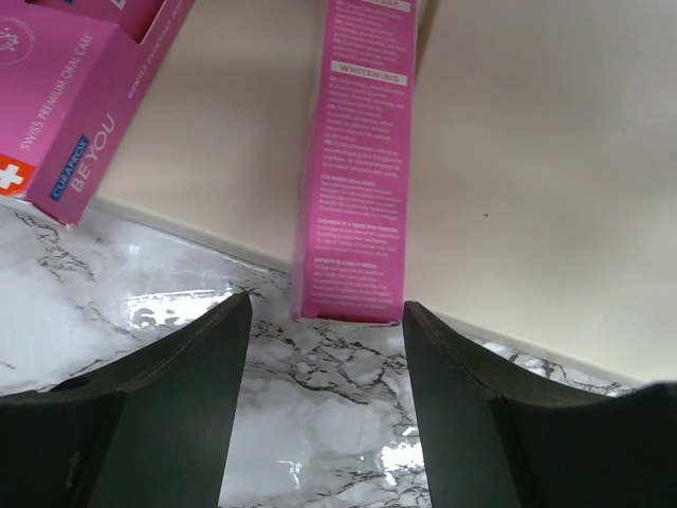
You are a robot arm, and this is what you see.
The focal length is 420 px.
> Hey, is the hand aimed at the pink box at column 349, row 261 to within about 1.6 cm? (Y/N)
N
